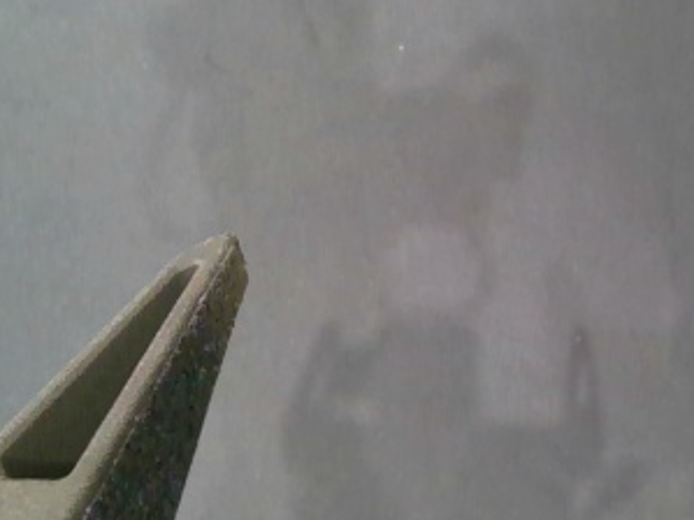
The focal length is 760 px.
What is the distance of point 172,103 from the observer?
33.2cm

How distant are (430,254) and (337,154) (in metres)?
0.058

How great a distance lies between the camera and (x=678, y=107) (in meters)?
0.317

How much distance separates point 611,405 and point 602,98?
0.135 meters

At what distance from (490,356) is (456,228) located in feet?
0.187

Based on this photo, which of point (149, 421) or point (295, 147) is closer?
point (149, 421)

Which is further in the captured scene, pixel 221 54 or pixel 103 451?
pixel 221 54

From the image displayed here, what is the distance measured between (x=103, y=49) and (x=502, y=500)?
0.253 metres

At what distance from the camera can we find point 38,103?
13.23 inches

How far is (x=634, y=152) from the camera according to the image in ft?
1.042

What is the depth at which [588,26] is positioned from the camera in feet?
1.055

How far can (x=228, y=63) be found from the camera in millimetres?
332

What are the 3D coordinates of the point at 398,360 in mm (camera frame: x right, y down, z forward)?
(23, 43, 321)

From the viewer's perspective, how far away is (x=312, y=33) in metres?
0.330

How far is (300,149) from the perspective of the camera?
32.8 cm

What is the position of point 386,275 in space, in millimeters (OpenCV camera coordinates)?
(18, 7, 323)

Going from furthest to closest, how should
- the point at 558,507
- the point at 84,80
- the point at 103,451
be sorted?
the point at 84,80 > the point at 558,507 > the point at 103,451

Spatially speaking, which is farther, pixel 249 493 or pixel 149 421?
pixel 249 493

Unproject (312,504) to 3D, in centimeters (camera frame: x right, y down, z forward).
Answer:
(-1.4, 10.4, 32.1)

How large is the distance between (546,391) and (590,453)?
3.4 cm

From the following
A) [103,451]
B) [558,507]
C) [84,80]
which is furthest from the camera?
[84,80]

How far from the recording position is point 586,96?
320 millimetres

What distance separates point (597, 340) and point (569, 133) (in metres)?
0.091
